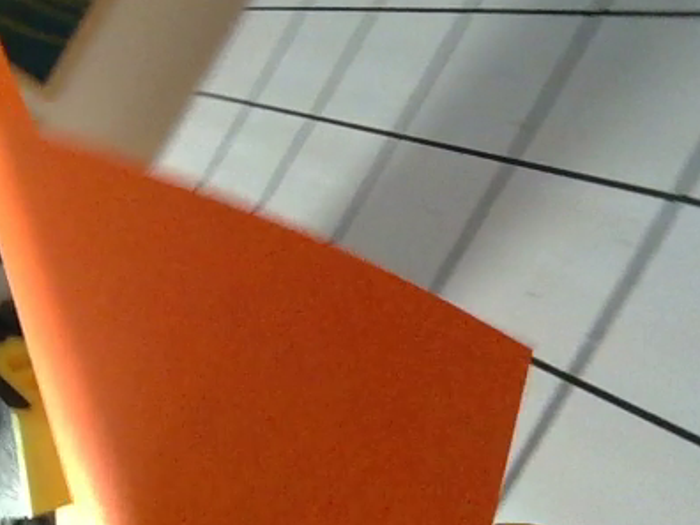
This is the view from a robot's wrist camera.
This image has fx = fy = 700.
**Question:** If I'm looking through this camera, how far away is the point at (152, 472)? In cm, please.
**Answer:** ~8.8 cm.

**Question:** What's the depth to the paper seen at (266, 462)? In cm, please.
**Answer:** ~9.1 cm.

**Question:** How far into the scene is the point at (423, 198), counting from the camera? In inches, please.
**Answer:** ~18.0 in.

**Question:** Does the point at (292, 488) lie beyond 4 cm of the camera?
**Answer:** Yes.

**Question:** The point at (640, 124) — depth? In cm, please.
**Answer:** ~38.5 cm.

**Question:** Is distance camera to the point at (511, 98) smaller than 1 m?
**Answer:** Yes.

